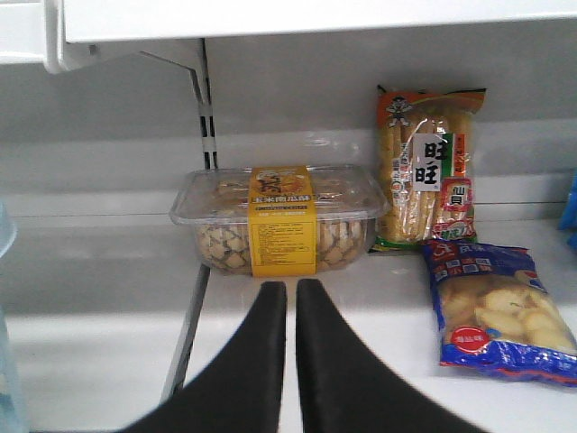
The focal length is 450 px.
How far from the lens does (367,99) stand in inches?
22.68

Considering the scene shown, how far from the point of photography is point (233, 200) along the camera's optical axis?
0.505 m

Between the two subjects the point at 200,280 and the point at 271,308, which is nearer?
the point at 271,308

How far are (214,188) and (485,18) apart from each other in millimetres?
390

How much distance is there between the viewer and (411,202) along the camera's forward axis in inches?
21.69

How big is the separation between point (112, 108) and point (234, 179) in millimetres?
187

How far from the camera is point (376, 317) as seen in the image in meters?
0.447

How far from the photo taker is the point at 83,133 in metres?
0.593

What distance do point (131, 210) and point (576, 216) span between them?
597mm

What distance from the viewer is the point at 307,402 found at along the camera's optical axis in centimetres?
8.4

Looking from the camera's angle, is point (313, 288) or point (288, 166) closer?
point (313, 288)

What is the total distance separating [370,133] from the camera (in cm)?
59.5

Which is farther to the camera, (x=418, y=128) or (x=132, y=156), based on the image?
(x=132, y=156)

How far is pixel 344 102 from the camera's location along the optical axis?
0.578 m

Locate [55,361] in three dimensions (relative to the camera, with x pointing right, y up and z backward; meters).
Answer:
(-0.217, -0.148, -0.418)

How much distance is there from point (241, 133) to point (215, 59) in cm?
9.9

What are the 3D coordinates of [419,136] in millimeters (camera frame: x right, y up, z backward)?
(159, 80, -543)

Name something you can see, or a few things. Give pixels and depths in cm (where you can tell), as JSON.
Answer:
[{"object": "orange packet", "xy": [427, 167], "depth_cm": 54.5}, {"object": "blue bag", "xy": [495, 311], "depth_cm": 39.6}, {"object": "clear cookie tub", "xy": [279, 216]}]
